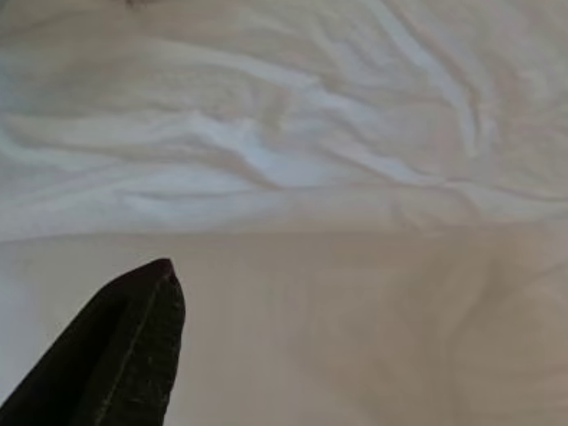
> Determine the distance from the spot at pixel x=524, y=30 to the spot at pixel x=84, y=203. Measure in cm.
51.2
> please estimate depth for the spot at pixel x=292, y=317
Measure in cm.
51.4
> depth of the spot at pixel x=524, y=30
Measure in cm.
102.0
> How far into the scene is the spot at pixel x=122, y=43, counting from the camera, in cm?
99.5
